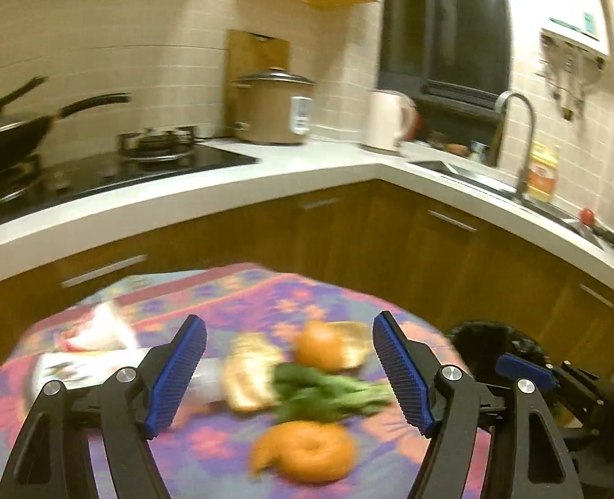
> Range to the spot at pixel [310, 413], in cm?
20.3 cm.
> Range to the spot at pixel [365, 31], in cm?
105.1 cm.
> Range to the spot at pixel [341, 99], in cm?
115.9 cm.
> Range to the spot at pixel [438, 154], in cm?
116.0 cm.
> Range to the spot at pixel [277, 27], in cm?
93.6 cm.
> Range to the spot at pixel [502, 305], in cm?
65.1 cm.
